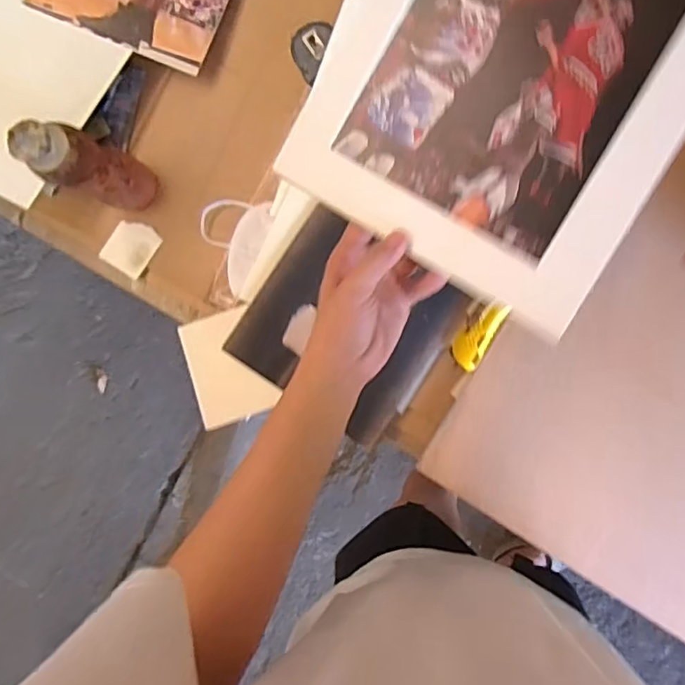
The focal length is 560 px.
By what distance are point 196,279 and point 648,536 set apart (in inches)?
22.96

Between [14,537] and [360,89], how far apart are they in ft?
5.433

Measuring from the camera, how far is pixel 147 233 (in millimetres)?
704

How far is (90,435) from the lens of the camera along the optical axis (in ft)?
5.335

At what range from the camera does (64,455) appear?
164.4cm

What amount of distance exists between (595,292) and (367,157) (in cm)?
30.0

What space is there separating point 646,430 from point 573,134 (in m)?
0.356

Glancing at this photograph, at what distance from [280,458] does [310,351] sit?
8.1 cm

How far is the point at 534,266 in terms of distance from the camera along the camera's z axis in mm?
373

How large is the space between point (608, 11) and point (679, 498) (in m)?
0.475

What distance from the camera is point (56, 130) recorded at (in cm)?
56.6

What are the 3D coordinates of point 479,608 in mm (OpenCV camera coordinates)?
(119, 222, 474)

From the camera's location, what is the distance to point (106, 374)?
1.583 meters

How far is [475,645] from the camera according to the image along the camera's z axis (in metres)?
0.412

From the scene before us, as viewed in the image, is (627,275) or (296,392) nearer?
(296,392)

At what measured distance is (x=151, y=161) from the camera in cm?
70.3

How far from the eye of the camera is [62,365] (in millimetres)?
1620

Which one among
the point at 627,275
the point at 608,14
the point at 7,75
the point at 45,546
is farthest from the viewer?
the point at 45,546

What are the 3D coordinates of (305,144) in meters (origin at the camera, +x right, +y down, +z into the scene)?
(-0.027, -0.160, 0.449)

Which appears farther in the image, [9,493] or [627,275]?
[9,493]

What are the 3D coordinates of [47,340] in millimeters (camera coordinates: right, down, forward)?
(-763, -15, 1638)

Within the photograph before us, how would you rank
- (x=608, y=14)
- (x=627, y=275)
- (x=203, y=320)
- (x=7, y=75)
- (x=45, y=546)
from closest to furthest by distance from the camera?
(x=608, y=14), (x=627, y=275), (x=203, y=320), (x=7, y=75), (x=45, y=546)

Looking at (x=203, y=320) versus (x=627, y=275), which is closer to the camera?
(x=627, y=275)
